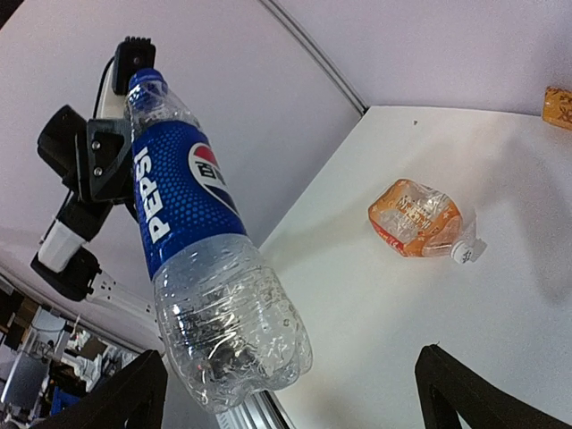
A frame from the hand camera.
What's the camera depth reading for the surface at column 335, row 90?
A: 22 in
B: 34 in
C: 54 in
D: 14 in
B
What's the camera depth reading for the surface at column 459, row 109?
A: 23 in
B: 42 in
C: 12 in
A
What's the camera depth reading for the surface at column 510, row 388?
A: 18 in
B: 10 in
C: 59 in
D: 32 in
B
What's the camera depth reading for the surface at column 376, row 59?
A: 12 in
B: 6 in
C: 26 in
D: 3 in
C
